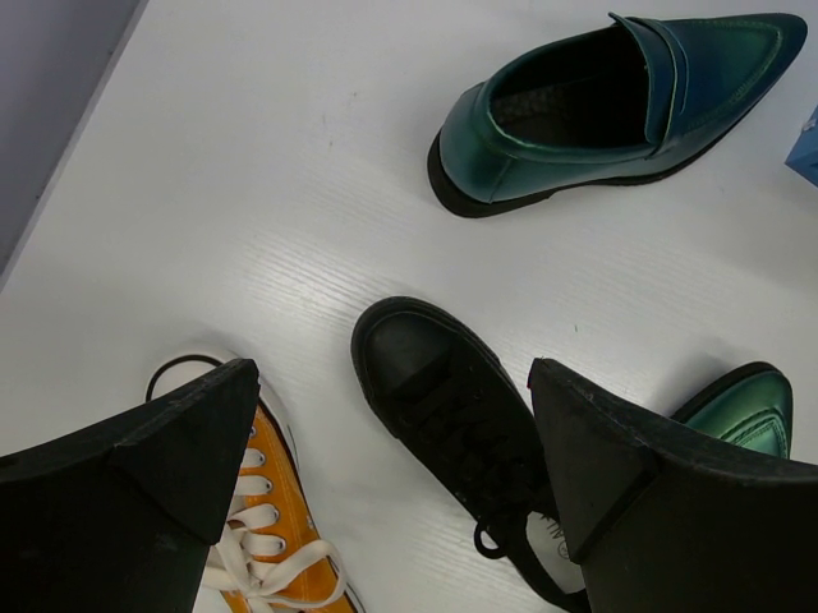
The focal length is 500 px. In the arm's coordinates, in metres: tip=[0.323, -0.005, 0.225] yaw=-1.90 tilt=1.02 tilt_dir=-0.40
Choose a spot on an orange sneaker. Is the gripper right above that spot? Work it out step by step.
Orange sneaker: at (262, 543)
Spot straight below the gripper: (371, 371)
Error right in the image ≈ -0.061 m
Error up in the image ≈ -0.095 m
Image right, in the arm's axes = (cos(yaw), sin(yaw)) = (cos(-1.90), sin(-1.90)) = (-0.323, -0.946)
Image up, in the arm's axes = (-sin(yaw), cos(yaw)) = (0.946, -0.323)
Move = error right × image right + error up × image up = -0.061 × (-0.323, -0.946) + (-0.095) × (0.946, -0.323) = (-0.070, 0.088) m
Target = tip + move = (0.323, -0.005) + (-0.070, 0.088) = (0.253, 0.083) m
Distance to move = √((-0.070)² + 0.088²) = 0.112 m
Lined up (within 0.02 m)? 0.112 ≥ 0.02, so no
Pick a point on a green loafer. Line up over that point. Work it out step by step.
Green loafer: at (614, 107)
Spot straight below the gripper: (371, 371)
Error right in the image ≈ 0.162 m
Error up in the image ≈ 0.177 m
Image right, in the arm's axes = (cos(yaw), sin(yaw)) = (cos(-1.90), sin(-1.90)) = (-0.323, -0.946)
Image up, in the arm's axes = (-sin(yaw), cos(yaw)) = (0.946, -0.323)
Move = error right × image right + error up × image up = 0.162 × (-0.323, -0.946) + 0.177 × (0.946, -0.323) = (0.115, -0.210) m
Target = tip + move = (0.323, -0.005) + (0.115, -0.210) = (0.438, -0.215) m
Distance to move = √(0.115² + (-0.210)²) = 0.239 m
Lined up already (within 0.02 m)? 0.239 ≥ 0.02, so no
